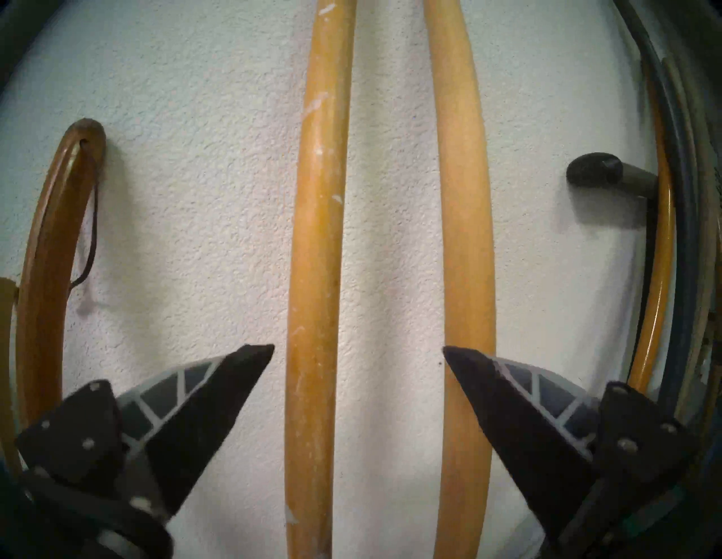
The distance of the paint-flecked stick seen at (316, 273) from the plain pale dowel seen at (467, 249) is about 91 mm.
The distance from the camera to the paint-flecked stick seen at (316, 273) is 110 mm.
Measured in 3D, the distance from the point at (443, 55) to the point at (328, 52) is 94 mm.
The distance from the camera to the plain pale dowel seen at (467, 249) is 153 mm.
The estimated depth of the point at (389, 224) from the camera is 218 mm.
Comparing the point at (443, 55) with the point at (545, 81), the object at greater depth is the point at (545, 81).
Taking depth into account, the point at (260, 138) and the point at (389, 224) are 113 mm apart.
